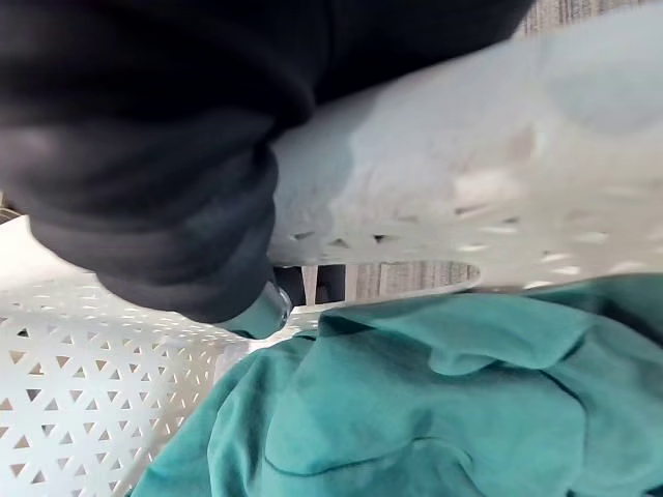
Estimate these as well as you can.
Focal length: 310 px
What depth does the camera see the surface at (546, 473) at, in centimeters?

10.6

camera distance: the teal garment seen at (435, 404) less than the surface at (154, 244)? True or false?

false

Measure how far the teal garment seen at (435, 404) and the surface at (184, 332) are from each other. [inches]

7.1

